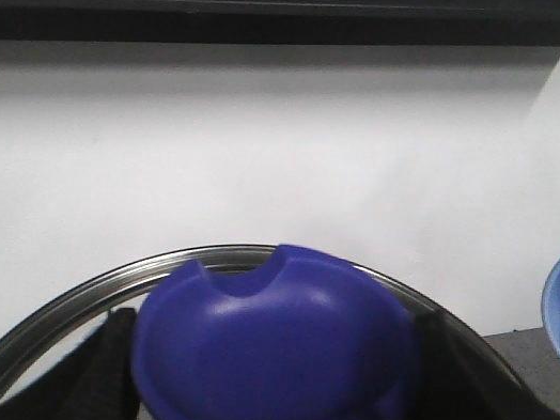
Compared with the surface at 440,317, is the surface at 103,280 closer to the camera?
Answer: no
Is the surface at 148,201 in excess of 50 cm from the lens?
Answer: no
Say the depth of the surface at 270,408. [cm]
Answer: The picture puts the surface at 270,408 at a depth of 9.6 cm.
how far is the surface at 394,288 from the surface at 103,280 in real life
[cm]
Answer: The distance of the surface at 103,280 from the surface at 394,288 is about 12.3 cm.
Would the surface at 394,288 be more than 13 cm from the camera in this shot?
Answer: yes
